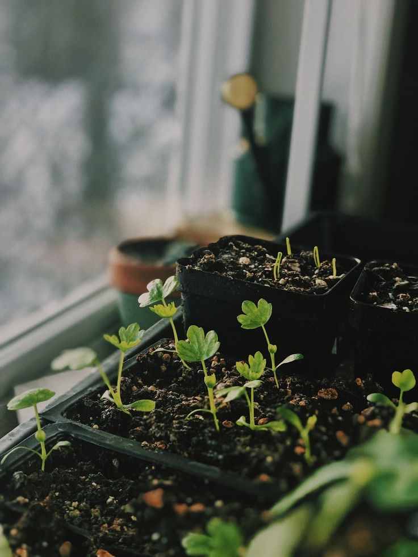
the black plastic pot at <286, 317> vs the two-leaf sprout at <92, 359> nearer: the two-leaf sprout
object length the tiny sprout at <201, 354>: 4 cm
real length of the thin pale stem at <211, 399>: 3 cm
